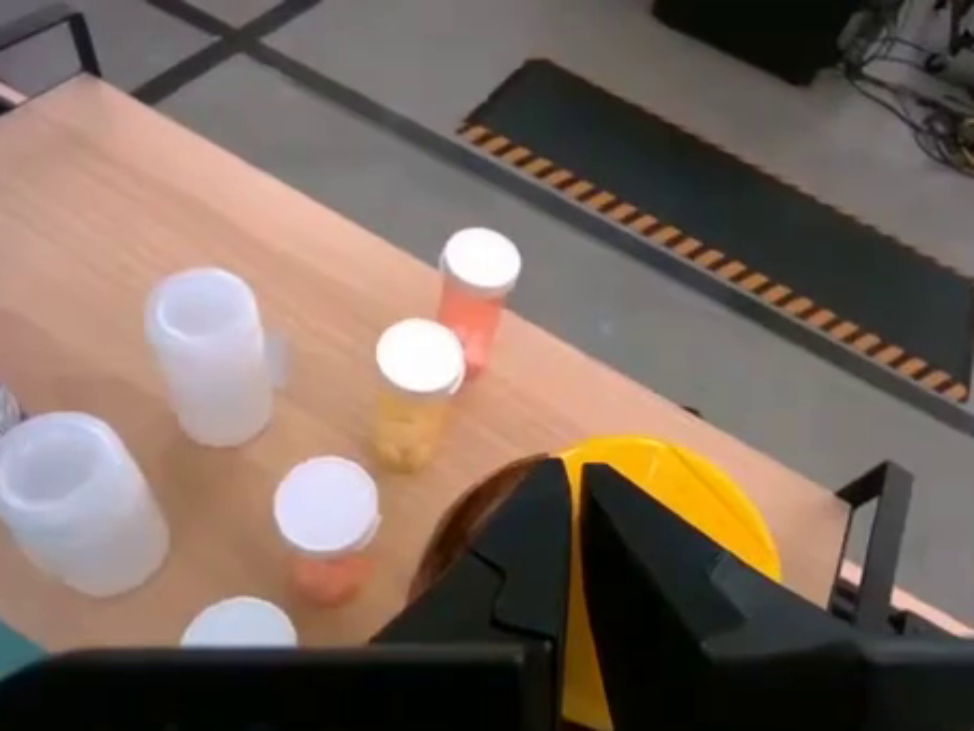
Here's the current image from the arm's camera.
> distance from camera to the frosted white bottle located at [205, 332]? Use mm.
Approximately 198 millimetres.
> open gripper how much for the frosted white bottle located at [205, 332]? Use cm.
Approximately 3.0 centimetres.
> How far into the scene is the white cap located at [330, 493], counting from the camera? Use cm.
Approximately 17.7 centimetres.
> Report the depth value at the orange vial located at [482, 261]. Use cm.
Approximately 23.1 centimetres.
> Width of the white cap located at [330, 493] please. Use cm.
Approximately 2.5 centimetres.
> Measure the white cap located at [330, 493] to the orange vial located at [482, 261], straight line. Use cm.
Approximately 9.4 centimetres.
